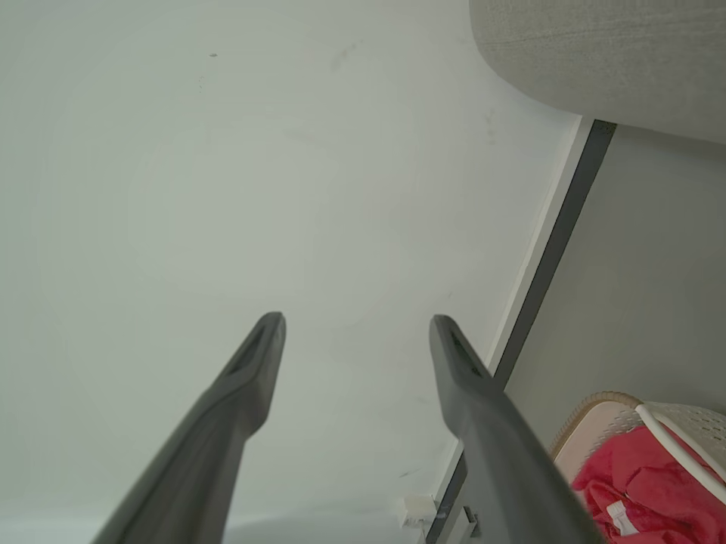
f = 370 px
the point at (208, 513) z-depth ... 60 millimeters
camera proximity the point at (485, 266) vs the point at (250, 377) ... The point at (250, 377)
clothing pixel ... (650, 484)
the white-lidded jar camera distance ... Can't see any white-lidded jar
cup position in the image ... Not in view
